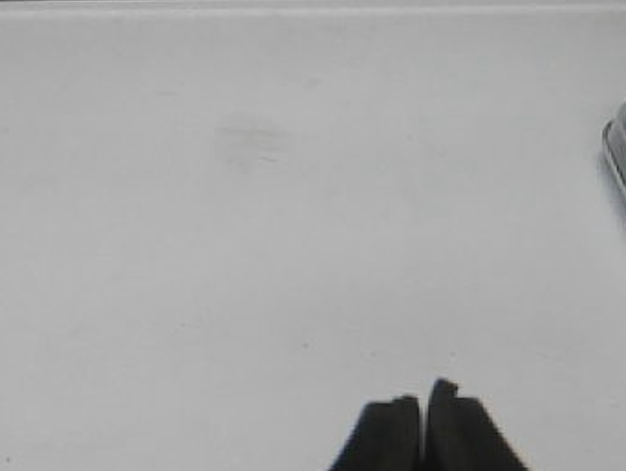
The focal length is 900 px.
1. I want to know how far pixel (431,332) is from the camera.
about 40.6 cm
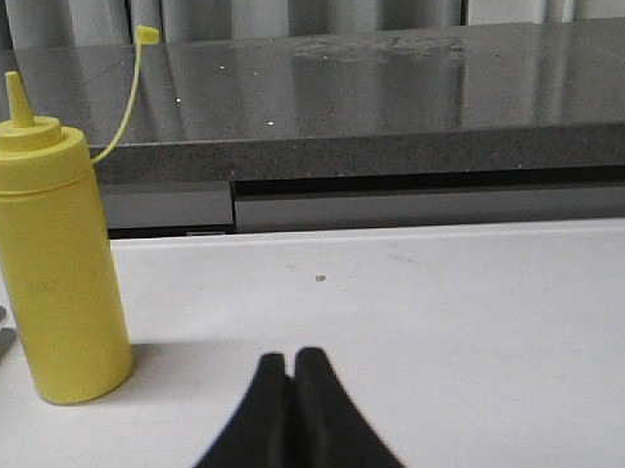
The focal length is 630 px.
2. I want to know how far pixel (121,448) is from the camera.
about 36.0 cm
